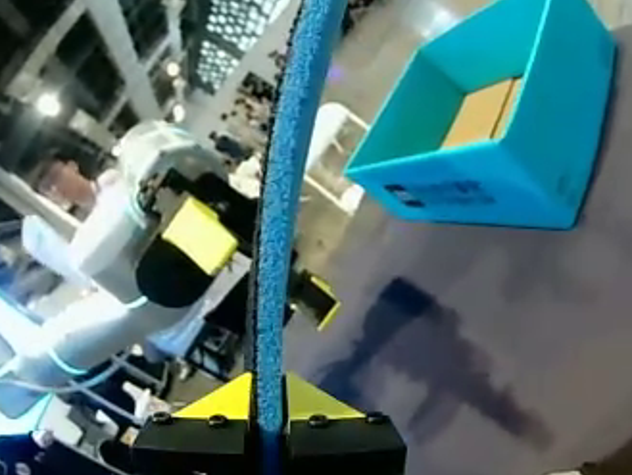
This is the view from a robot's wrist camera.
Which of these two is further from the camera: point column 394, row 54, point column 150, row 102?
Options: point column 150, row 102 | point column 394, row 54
point column 150, row 102
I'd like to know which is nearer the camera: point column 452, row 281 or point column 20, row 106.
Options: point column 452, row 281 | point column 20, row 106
point column 452, row 281
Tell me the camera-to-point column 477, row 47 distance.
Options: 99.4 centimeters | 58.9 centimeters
58.9 centimeters
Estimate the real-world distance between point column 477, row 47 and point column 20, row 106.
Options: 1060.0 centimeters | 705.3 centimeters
705.3 centimeters
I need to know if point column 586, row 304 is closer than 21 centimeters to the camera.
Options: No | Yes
No
